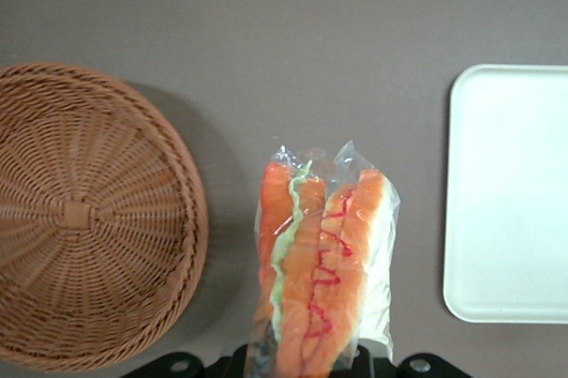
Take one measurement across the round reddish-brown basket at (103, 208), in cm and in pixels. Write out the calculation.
Actual size ≈ 27.4 cm
Edges: (104, 75), (104, 365)
Apparent size = 365 − 75 = 290 px
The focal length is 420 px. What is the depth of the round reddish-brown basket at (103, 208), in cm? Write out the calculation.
Distance = focal length × actual size ÷ apparent size = 420 × 27.4 ÷ 290 = 39.7 cm
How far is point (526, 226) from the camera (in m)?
0.434
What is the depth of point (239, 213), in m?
0.438
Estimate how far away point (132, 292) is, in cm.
43.2
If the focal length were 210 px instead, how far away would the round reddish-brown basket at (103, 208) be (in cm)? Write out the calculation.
Distance = focal length × actual size ÷ apparent size = 210 × 27.4 ÷ 290 = 19.8 cm
